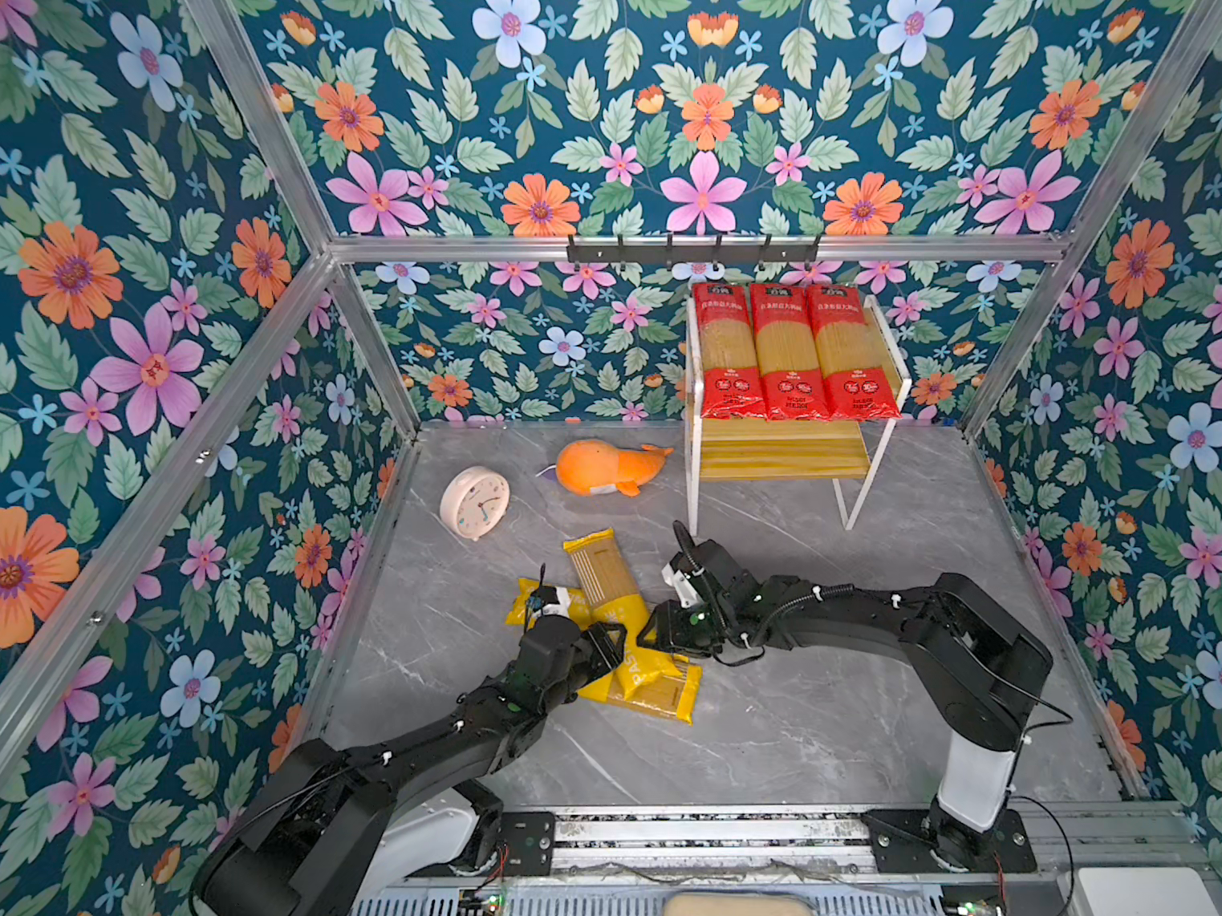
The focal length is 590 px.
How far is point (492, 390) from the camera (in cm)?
120.4
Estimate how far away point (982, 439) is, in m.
1.25
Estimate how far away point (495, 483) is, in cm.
104.2
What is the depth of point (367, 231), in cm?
93.9
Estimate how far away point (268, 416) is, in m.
0.85
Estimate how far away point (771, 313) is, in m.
0.90
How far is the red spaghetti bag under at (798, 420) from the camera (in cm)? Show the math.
Actual size ≈ 8.1 cm
Endpoints: (767, 419), (829, 420)
Size in the image = √((829 − 767)² + (420 − 419)²) = 62 px
Depth = focal length × actual size / size in the image = 590 × 8.1 / 62 = 77.1 cm
